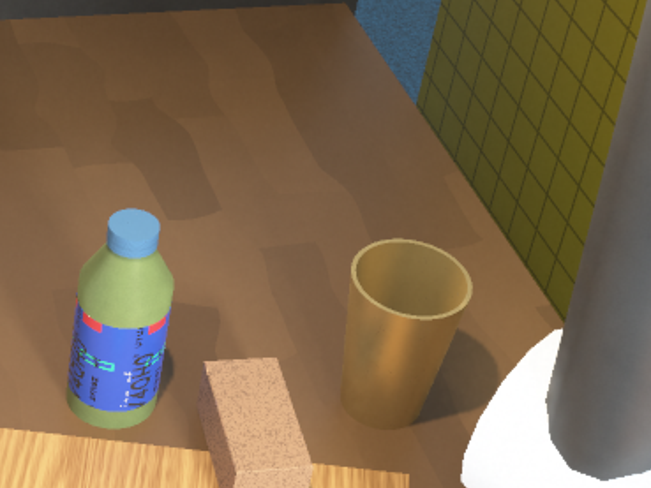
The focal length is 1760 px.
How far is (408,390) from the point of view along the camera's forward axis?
43.82 inches

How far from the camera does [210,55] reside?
4.750ft

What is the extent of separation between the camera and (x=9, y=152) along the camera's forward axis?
1.301m

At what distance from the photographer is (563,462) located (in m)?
0.829

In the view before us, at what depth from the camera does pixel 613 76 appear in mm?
1356

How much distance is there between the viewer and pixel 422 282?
1.135 metres

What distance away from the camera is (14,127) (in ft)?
4.350

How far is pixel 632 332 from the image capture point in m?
0.754

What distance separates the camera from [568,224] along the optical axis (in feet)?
4.735
